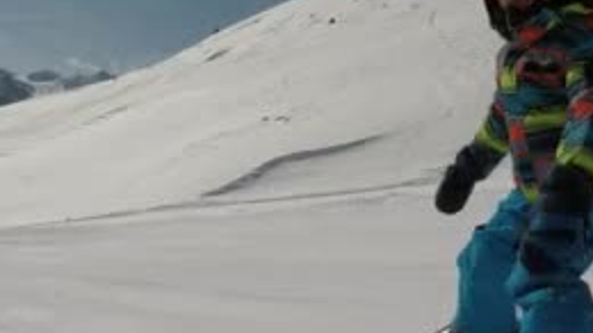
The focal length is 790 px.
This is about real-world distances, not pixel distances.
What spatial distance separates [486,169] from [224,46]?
53.1m

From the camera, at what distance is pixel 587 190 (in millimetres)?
2118

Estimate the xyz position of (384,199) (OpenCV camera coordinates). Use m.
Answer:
(1.08, 0.40, 9.54)

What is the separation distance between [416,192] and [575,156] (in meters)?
8.01

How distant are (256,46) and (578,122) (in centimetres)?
4248

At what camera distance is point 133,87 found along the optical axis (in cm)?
5423

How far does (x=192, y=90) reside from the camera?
34086 millimetres

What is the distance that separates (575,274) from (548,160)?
526 millimetres

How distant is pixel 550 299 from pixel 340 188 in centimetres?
1214

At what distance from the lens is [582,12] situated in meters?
2.45

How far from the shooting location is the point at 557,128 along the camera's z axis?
2.60 meters

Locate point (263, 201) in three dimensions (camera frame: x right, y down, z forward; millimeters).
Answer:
(-475, 521, 12065)

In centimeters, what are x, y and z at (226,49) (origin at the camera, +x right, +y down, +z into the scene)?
(-453, -783, 5252)

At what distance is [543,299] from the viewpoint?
216cm

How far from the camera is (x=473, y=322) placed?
3.02 meters

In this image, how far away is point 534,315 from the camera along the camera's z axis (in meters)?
2.17

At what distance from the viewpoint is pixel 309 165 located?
1677 cm
